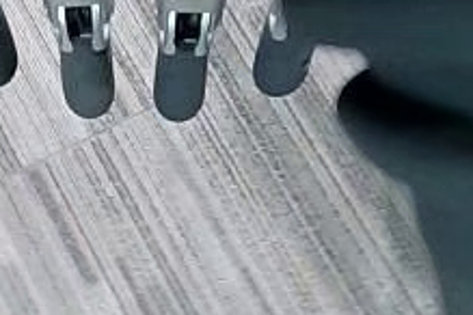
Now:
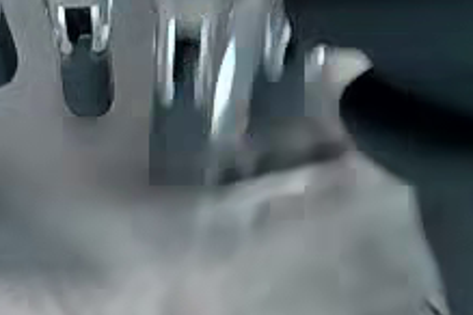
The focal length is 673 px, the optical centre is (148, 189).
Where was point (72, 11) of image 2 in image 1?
on the gripper
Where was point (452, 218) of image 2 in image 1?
on the gripper
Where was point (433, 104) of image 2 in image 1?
on the gripper
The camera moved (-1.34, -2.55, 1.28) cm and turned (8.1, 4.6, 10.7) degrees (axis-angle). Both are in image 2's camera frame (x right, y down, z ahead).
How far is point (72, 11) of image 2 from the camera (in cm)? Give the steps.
In image 1: it moves with the camera, so can't triangulate
Depth by eye ≈ 14.8 cm
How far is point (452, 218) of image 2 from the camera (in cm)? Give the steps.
In image 1: it moves with the camera, so can't triangulate
Depth by eye ≈ 7.0 cm
